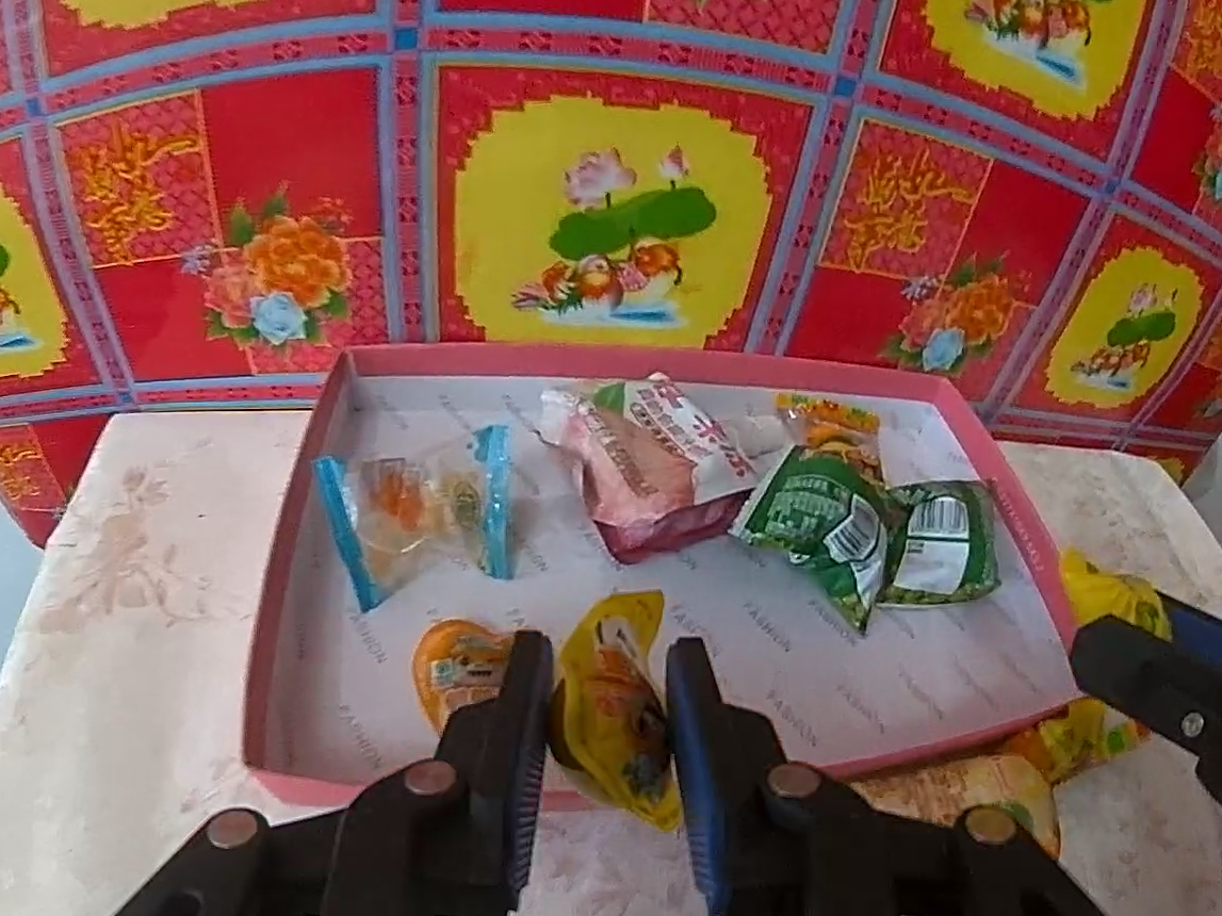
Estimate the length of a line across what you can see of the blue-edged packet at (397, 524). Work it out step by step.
Physical size ~ 5.9 cm
Opposite edges: (333, 536), (510, 503)
Size in the image = sqrt((510 - 333)**2 + (536 - 503)**2) = 180 px
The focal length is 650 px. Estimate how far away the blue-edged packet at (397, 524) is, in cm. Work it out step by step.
Distance from the camera = focal length * physical size / size in the image = 650 * 5.9 / 180 = 21.3 cm
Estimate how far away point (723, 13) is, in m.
0.165
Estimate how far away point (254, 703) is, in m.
0.146
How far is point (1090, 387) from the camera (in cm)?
29.8
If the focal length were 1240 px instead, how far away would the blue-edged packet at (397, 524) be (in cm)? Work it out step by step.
Distance from the camera = focal length * physical size / size in the image = 1240 * 5.9 / 180 = 40.6 cm
